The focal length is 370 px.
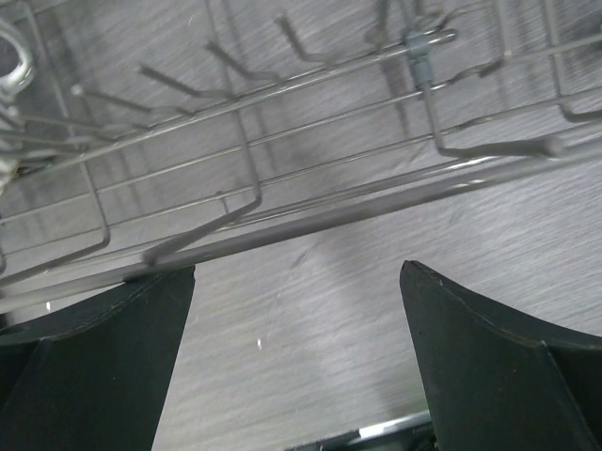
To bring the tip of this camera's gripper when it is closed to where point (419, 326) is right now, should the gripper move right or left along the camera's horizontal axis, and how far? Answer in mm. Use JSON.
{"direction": "right", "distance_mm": 43}

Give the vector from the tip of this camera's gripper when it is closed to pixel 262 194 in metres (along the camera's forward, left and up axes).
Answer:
(0.117, 0.026, 0.040)

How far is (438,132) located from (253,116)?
126 millimetres

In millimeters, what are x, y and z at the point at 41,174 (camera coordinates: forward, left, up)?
(288, 206, 40)

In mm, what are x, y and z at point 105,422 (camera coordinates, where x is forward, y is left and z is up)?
(84, 46, -46)

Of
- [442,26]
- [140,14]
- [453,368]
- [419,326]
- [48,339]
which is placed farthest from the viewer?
[140,14]

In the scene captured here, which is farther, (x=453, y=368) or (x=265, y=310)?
(x=265, y=310)

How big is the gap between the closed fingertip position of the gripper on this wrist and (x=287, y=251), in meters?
0.122

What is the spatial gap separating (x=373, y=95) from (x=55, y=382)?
0.754ft

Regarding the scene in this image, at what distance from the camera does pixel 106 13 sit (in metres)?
0.255

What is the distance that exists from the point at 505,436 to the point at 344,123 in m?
0.207

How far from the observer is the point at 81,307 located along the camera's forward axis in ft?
0.298

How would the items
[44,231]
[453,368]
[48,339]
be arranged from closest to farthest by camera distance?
[48,339] < [453,368] < [44,231]

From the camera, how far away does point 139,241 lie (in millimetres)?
287

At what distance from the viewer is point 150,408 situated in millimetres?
108

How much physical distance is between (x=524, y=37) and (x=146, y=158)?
0.266 meters

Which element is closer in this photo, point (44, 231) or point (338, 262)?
point (338, 262)

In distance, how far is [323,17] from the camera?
0.238 metres

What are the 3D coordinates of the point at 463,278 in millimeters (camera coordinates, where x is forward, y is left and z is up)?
(258, -113, -38)

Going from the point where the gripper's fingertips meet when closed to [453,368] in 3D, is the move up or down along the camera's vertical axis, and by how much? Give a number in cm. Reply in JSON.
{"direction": "down", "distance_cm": 2.1}

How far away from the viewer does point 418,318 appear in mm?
128

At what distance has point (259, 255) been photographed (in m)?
0.275

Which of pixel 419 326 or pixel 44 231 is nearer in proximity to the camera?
pixel 419 326

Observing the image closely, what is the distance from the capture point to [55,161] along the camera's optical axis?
0.285 meters

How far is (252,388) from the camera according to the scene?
0.979 ft

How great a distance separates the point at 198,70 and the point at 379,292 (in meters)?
0.203

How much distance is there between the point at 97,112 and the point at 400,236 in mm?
240
